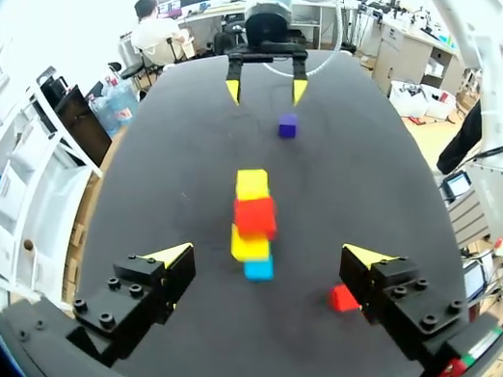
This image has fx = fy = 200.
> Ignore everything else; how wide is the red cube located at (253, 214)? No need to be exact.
Roughly 0.03 m
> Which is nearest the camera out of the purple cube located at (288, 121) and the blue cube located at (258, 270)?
The blue cube
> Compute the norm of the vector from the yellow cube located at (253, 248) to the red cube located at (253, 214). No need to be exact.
Roughly 0.04 m
